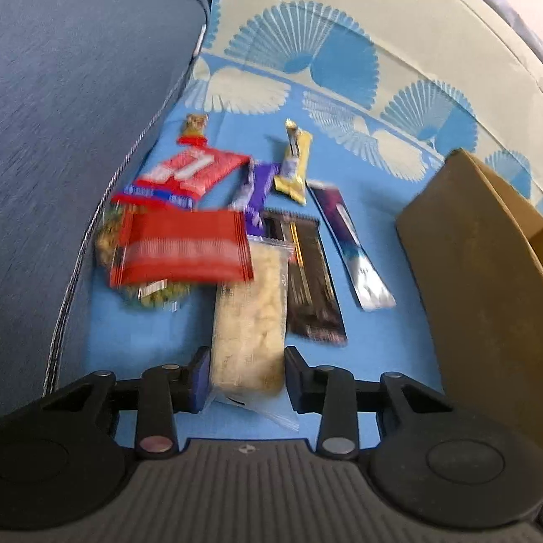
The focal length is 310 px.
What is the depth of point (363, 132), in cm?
48.7
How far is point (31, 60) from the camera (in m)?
0.072
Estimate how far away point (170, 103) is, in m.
0.324
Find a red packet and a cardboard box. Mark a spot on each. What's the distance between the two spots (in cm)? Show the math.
Red packet: pixel (170, 244), depth ≈ 17.4 cm
Cardboard box: pixel (507, 300), depth ≈ 18.4 cm
Gap across the image ≈ 25.3 cm
Depth gap = 18.4 - 17.4 = 1.0 cm
Distance = sqrt(gap across the image^2 + depth gap^2) = sqrt(25.3^2 + 1.0^2) = 25.3 cm
